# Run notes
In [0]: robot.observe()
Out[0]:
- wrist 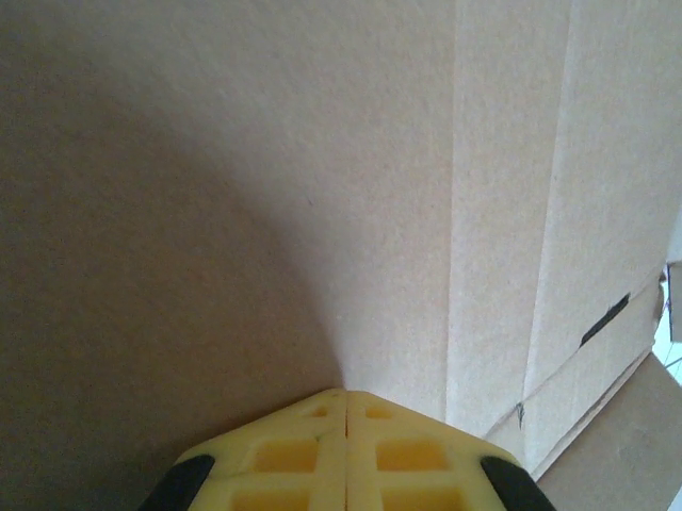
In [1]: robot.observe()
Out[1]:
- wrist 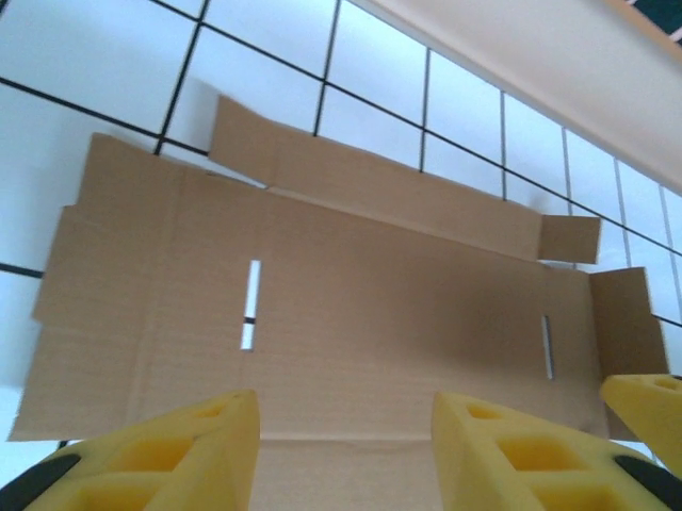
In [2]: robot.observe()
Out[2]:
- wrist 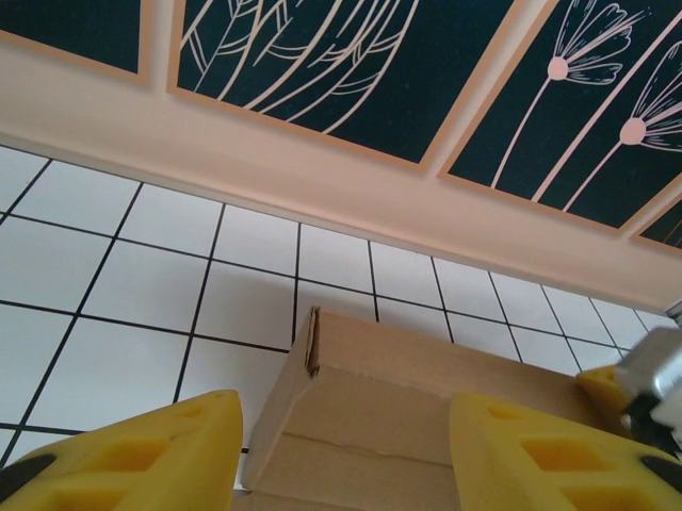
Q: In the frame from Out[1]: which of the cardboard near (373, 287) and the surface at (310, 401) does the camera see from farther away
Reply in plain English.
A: The cardboard near (373, 287), by depth.
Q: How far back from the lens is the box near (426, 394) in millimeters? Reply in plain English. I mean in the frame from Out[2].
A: Roughly 255 millimeters.
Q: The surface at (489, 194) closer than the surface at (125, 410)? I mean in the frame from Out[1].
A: no
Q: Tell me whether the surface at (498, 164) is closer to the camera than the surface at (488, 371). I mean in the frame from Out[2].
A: no
